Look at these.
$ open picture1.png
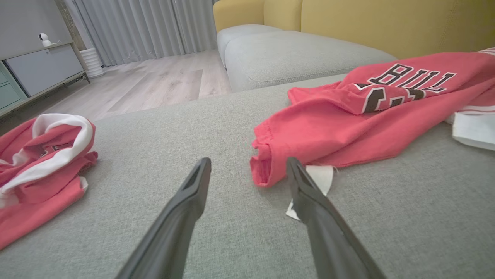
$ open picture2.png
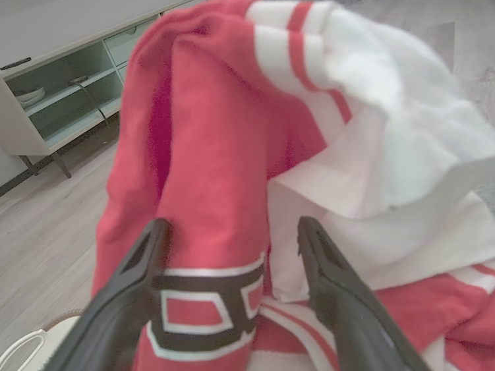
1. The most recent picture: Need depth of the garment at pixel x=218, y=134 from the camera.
9 cm.
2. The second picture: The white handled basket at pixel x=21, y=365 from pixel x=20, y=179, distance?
139 cm.
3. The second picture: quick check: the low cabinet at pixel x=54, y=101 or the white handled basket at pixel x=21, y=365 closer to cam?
The white handled basket.
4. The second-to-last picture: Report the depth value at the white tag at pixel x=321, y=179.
17 cm.
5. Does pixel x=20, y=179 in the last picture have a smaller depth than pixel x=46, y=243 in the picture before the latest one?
No.
